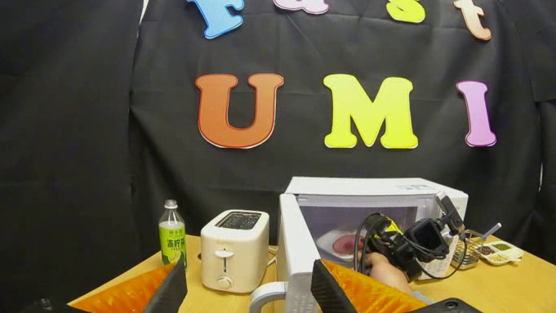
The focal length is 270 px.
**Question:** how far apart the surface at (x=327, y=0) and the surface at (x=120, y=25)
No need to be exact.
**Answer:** ~823 millimetres

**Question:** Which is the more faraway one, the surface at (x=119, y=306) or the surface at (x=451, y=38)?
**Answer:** Probably the surface at (x=451, y=38).

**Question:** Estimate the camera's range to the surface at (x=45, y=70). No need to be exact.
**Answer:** 495 millimetres from the camera.

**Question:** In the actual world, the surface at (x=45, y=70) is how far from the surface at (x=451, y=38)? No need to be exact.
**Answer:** Somewhere around 1487 millimetres.

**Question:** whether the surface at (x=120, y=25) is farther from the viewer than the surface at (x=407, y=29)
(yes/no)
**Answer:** No.

